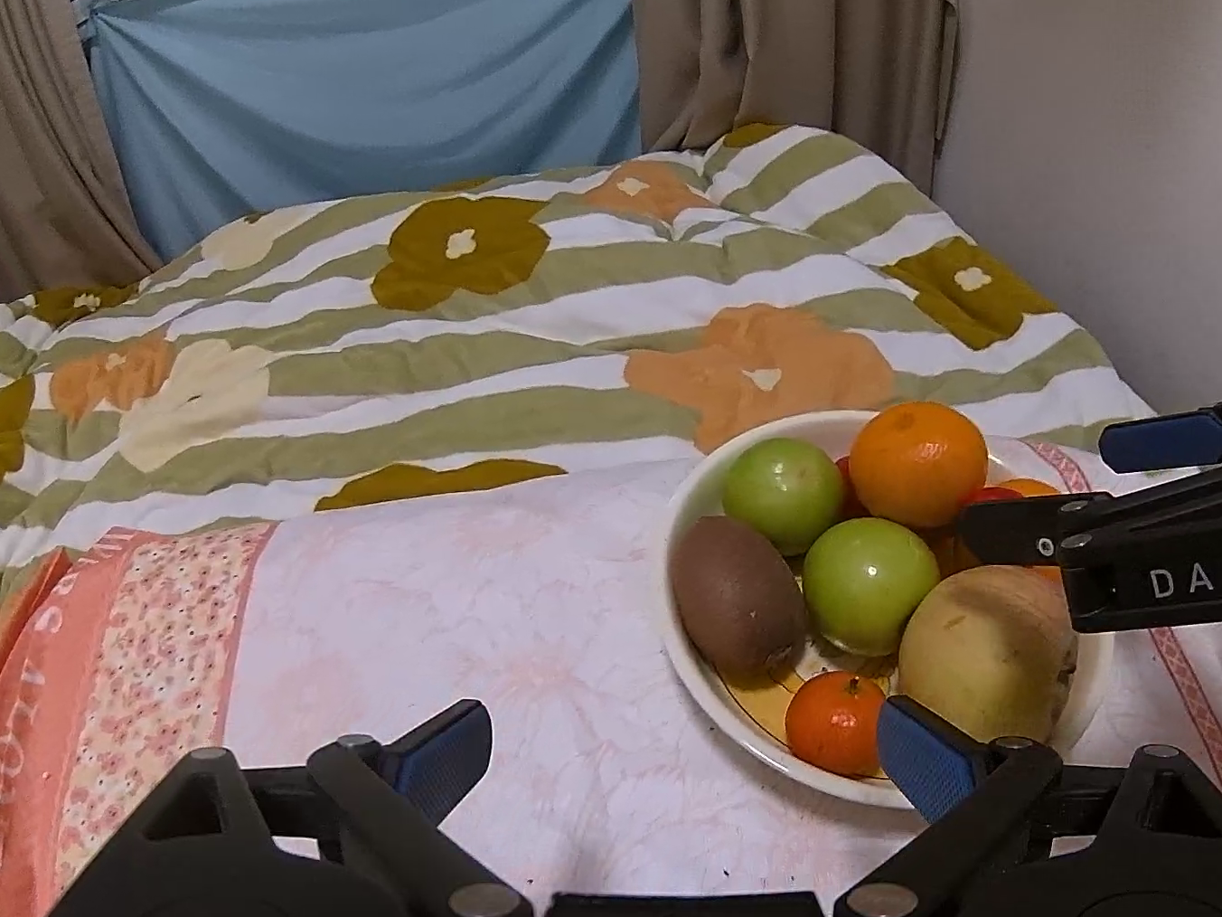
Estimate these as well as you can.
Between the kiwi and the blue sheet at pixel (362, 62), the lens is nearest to the kiwi.
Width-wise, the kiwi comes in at 0.048 m.
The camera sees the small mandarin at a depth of 0.221 m.
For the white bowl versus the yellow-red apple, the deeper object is the white bowl.
